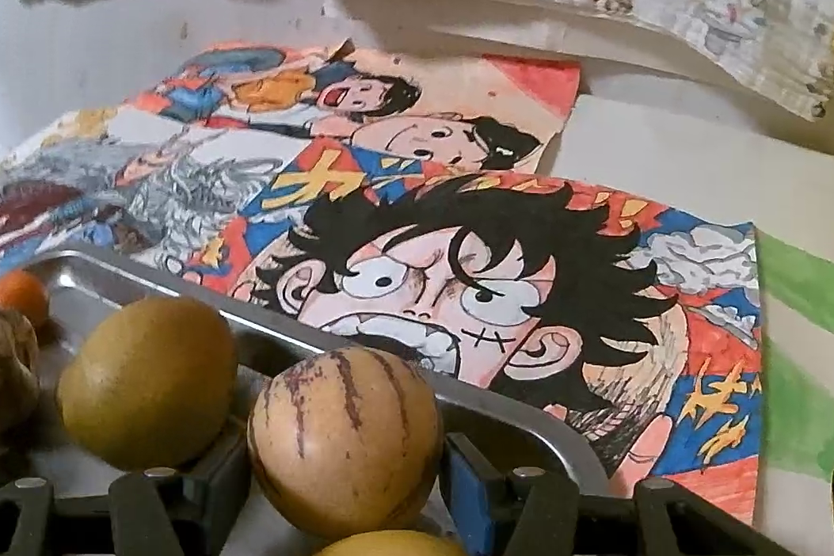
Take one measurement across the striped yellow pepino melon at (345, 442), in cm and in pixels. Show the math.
Real span ≈ 4.5 cm
Edges: (251, 458), (442, 426)
Span in pixels = sqrt((442 - 251)^2 + (458 - 426)^2) = 194 px
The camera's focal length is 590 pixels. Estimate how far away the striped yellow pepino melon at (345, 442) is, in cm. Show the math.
Depth = focal length * real span / span in pixels = 590 * 4.5 / 194 = 13.7 cm
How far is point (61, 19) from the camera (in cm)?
66.0
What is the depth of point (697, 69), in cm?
34.2
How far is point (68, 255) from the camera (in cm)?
29.8
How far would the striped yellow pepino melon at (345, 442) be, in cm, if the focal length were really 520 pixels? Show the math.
Depth = focal length * real span / span in pixels = 520 * 4.5 / 194 = 12.1 cm
